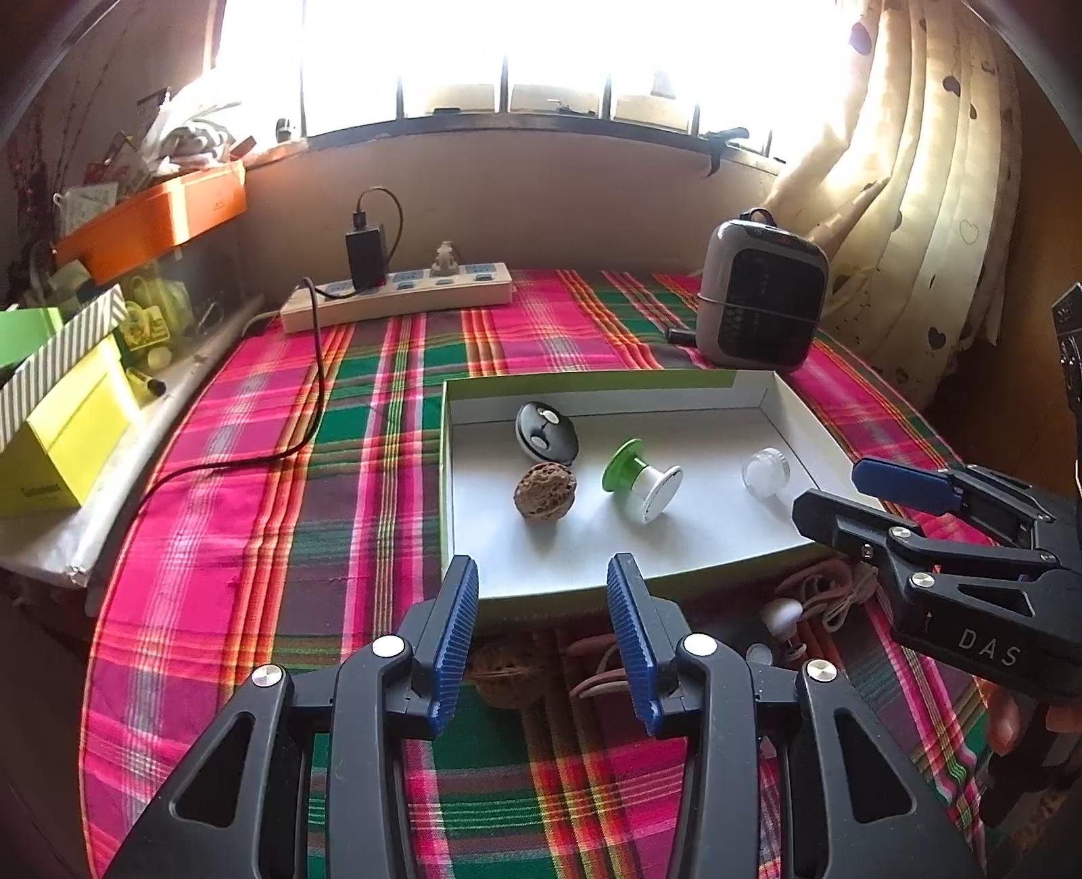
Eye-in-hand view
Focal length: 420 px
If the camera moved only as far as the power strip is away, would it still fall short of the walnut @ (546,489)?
no
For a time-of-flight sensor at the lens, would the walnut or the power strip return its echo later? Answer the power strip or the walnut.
the power strip
